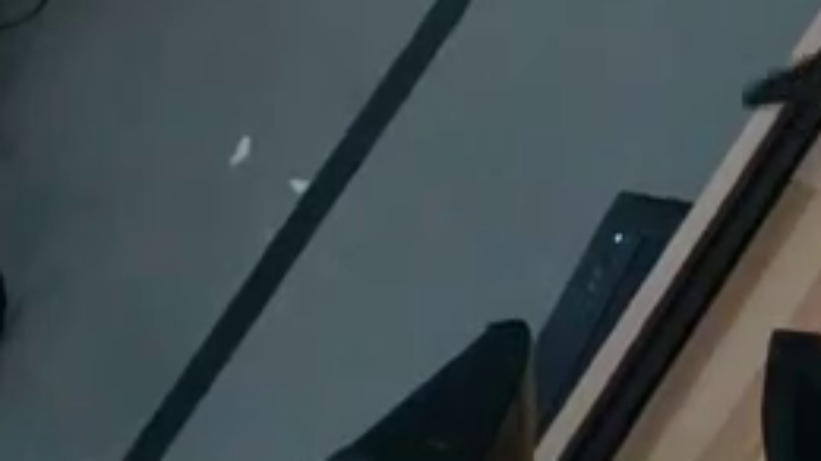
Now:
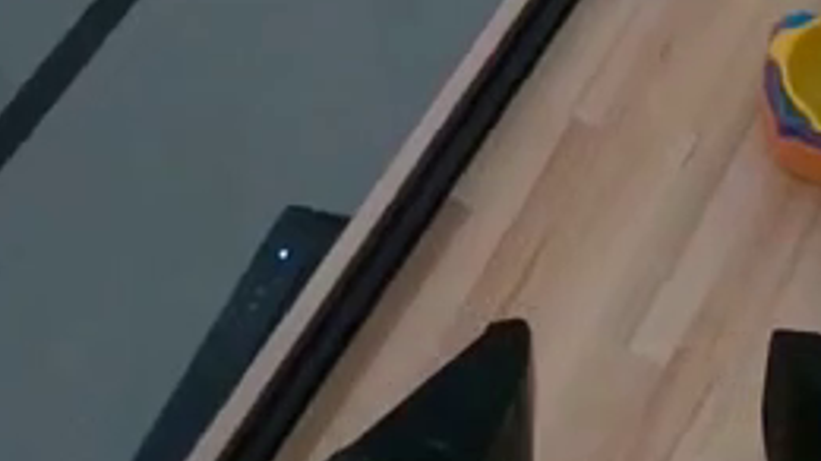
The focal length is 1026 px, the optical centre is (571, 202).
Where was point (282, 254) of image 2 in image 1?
[617, 238]
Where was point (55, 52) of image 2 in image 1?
[401, 57]
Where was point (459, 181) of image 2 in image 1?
[803, 162]
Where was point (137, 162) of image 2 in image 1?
[474, 156]
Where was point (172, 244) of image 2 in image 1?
[507, 232]
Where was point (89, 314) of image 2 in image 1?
[437, 296]
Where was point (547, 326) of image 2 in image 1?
out of view
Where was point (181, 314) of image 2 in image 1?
[517, 297]
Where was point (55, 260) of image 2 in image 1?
[406, 247]
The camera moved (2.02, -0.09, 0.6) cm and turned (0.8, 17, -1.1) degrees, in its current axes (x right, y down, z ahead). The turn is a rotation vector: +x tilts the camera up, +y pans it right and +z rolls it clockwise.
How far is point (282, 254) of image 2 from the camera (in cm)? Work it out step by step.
Same point in image 1: (617, 238)
Lens distortion: small
Corrected for the turn = (617, 238) rotated by (-0.8, -17, 1.1) degrees = (306, 252)
Disparity in x = 306 - 282 = 24 px
Pixels from centre = 306 - 571 = -265 px
Depth = (focal length * move right - pixels from centre * move ahead) / disparity = (1026 * 2.02 - (-265) * 0.6) / 24 = (2072.52 - (-159)) / 24 = 2231.52 / 24 = 93.0 cm
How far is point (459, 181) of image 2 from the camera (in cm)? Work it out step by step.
Same point in image 1: (803, 162)
Lens distortion: small
Corrected for the turn = (803, 162) rotated by (-0.8, -17, 1.1) degrees = (495, 179)
Disparity in x = 495 - 459 = 36 px
Pixels from centre = 495 - 571 = -76 px
Depth = (focal length * move right - pixels from centre * move ahead) / disparity = (1026 * 2.02 - (-76) * 0.6) / 36 = (2072.52 - (-45.6)) / 36 = 2118.12 / 36 = 58.8 cm
